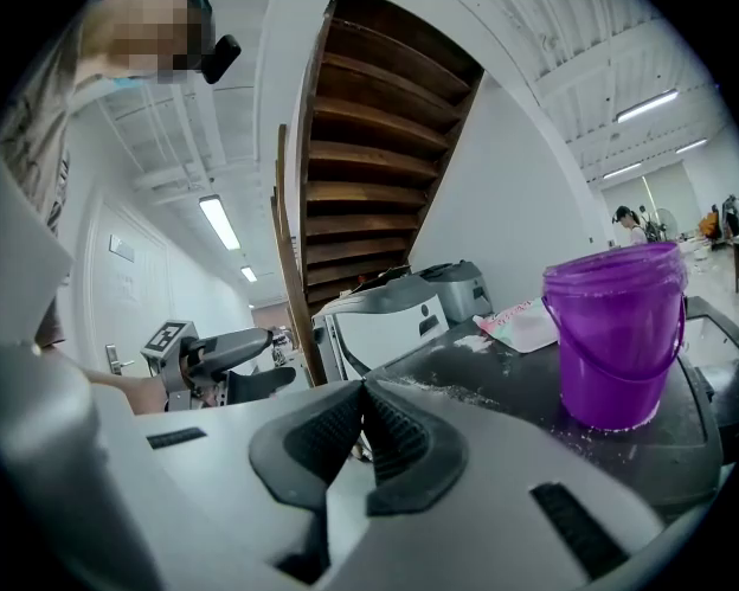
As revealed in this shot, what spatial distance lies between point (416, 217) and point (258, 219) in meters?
2.193

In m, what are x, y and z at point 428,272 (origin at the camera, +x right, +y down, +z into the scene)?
(0.414, -0.159, 1.224)

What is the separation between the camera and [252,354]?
0.519 feet

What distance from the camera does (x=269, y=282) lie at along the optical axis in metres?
4.245

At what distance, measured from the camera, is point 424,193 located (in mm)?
1553

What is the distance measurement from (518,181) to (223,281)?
4524 millimetres

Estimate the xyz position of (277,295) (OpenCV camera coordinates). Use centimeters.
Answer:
(-240.1, 0.0, 436.4)

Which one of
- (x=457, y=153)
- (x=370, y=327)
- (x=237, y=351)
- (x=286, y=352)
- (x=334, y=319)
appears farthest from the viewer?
(x=286, y=352)

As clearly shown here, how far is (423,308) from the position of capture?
2.456 ft

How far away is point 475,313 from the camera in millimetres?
1095

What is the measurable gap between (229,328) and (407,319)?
354.8cm

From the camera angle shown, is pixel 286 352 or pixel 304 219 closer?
pixel 304 219

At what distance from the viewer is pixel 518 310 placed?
1.053ft

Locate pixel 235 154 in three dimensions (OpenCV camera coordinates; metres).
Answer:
(-1.167, -1.232, 1.083)

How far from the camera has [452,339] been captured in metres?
0.503

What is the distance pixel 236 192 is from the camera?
1580mm

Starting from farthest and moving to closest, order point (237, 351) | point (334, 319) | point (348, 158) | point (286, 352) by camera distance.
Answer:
point (286, 352)
point (348, 158)
point (334, 319)
point (237, 351)

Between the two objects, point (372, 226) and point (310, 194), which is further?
point (372, 226)

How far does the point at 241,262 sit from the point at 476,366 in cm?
437.6

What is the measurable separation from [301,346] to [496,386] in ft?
5.442

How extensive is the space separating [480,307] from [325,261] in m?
1.291

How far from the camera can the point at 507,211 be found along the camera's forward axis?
3.329 ft

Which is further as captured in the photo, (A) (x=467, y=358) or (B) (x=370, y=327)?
(B) (x=370, y=327)
